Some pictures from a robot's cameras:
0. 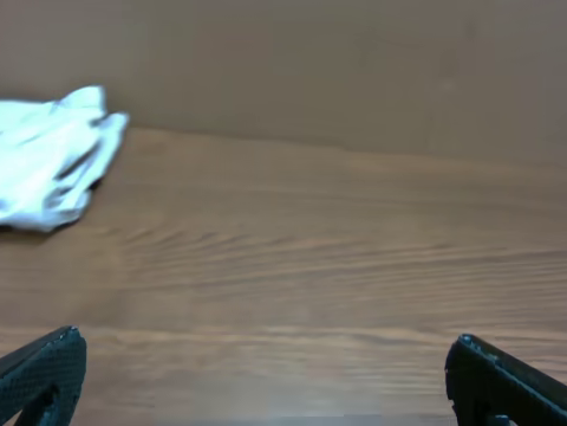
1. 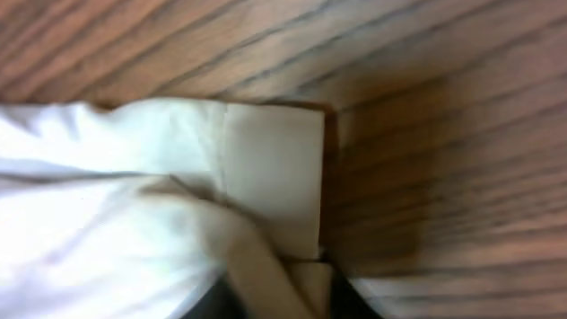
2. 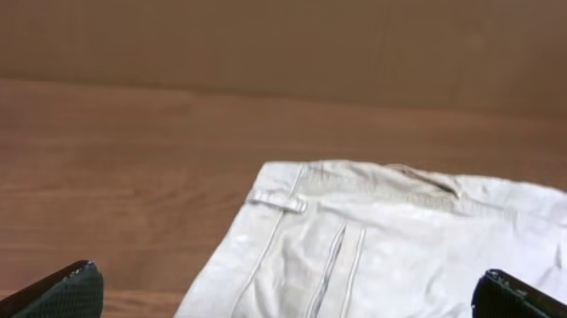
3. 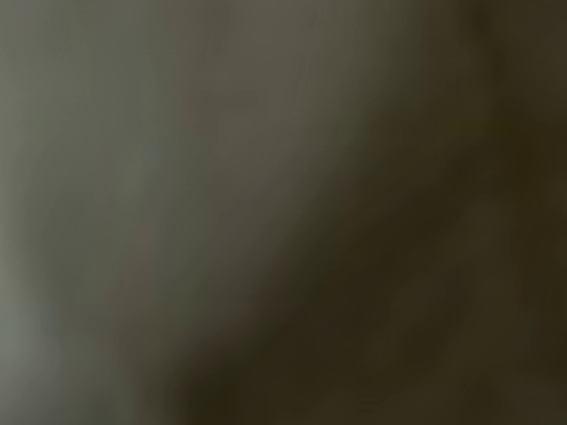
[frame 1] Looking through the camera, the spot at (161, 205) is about 4 inches away.
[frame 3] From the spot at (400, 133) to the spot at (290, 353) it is 1 inch.
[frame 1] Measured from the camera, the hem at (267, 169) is 3 inches away.
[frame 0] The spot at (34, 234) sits 13 inches from the camera.
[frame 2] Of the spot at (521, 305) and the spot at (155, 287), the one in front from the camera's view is the spot at (521, 305).
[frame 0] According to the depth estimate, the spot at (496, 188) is 24 inches from the camera.
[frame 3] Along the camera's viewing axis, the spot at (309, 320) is 3 inches out.
